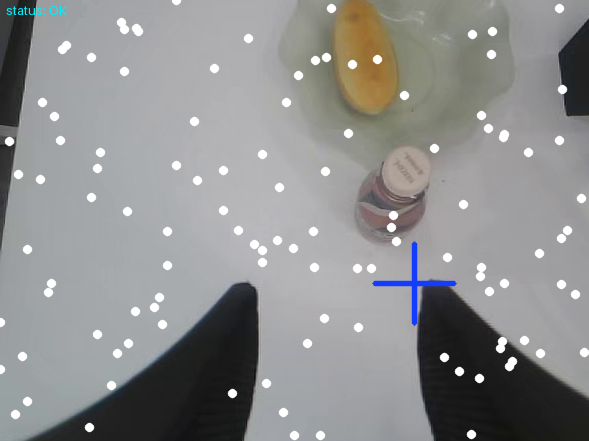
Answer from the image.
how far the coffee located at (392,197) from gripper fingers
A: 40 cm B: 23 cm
B: 23 cm
